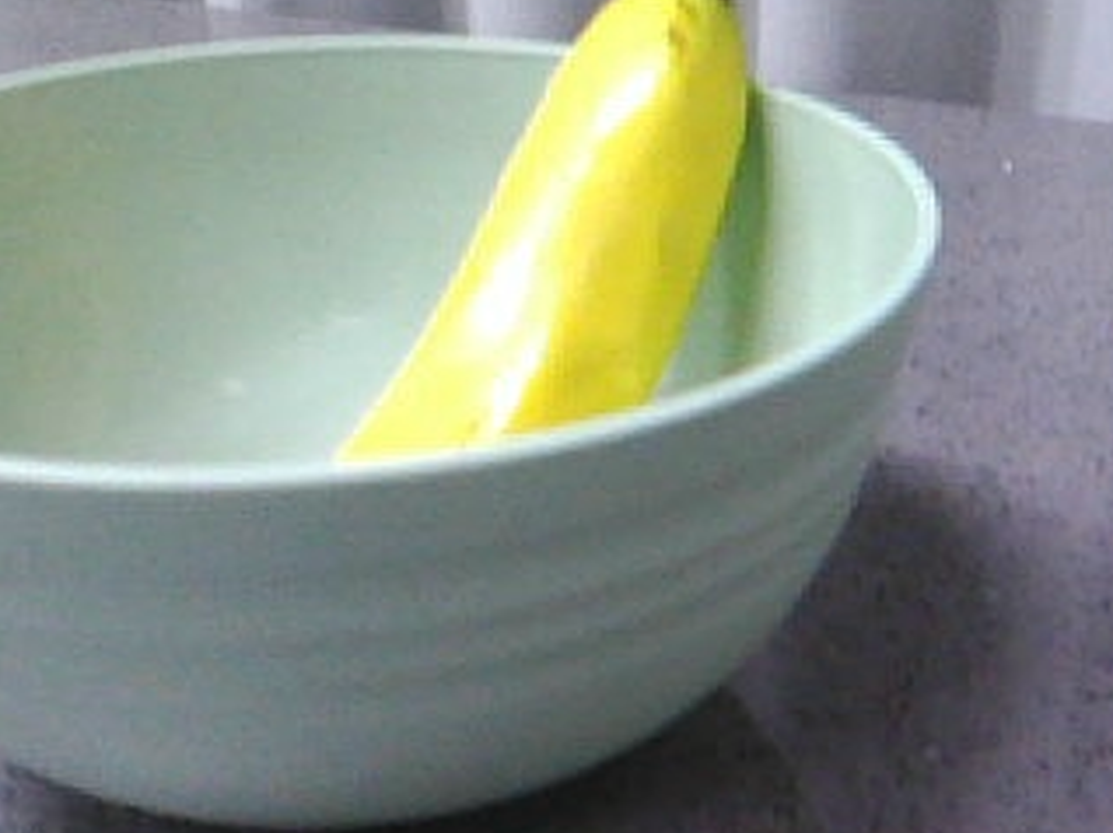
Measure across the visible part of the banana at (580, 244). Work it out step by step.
True size: about 4.1 cm
Opposite edges: (494, 197), (690, 306)
Apparent size = sqrt((690 - 494)^2 + (306 - 197)^2) = 224 px
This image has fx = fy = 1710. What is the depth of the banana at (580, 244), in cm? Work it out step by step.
Depth = focal length * true size / apparent size = 1710 * 4.1 / 224 = 31.3 cm
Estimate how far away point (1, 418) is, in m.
0.328
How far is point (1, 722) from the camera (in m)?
0.235
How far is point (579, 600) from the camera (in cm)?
21.9
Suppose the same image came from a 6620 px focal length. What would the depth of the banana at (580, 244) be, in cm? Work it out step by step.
Depth = focal length * true size / apparent size = 6620 * 4.1 / 224 = 121.2 cm
